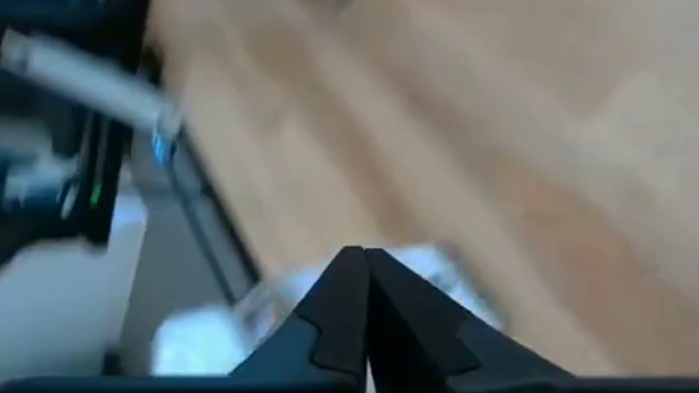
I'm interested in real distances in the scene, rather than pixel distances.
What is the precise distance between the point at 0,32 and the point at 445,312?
0.446 m

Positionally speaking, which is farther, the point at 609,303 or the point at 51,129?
the point at 51,129

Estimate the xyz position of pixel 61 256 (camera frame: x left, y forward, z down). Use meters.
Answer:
(1.496, 2.596, 0.314)

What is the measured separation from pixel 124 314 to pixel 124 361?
39.4cm

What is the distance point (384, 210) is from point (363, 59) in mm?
66

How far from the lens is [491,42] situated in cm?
17.5

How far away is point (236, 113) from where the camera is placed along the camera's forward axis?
0.320m

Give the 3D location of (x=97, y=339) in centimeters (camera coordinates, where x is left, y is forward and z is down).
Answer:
(153.9, 308.6, 87.6)

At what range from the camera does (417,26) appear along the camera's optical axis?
0.199 meters

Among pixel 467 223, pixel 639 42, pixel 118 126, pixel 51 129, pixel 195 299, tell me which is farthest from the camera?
pixel 195 299

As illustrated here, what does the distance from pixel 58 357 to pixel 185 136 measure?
3.252 meters

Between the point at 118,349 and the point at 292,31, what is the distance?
345.3 cm

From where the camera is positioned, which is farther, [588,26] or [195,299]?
[195,299]

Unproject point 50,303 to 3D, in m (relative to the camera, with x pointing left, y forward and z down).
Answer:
(1.641, 2.742, 0.585)

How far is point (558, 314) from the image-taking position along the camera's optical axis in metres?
0.167

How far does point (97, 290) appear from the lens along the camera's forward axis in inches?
112.20

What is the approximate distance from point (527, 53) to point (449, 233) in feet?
0.229

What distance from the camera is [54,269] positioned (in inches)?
103.46

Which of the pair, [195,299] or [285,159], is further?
[195,299]

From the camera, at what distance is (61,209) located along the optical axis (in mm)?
557

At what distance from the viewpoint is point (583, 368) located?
0.163 meters

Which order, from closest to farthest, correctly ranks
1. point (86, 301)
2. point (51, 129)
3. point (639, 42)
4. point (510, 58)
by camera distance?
point (639, 42) → point (510, 58) → point (51, 129) → point (86, 301)

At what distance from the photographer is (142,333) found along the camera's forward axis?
2905 mm
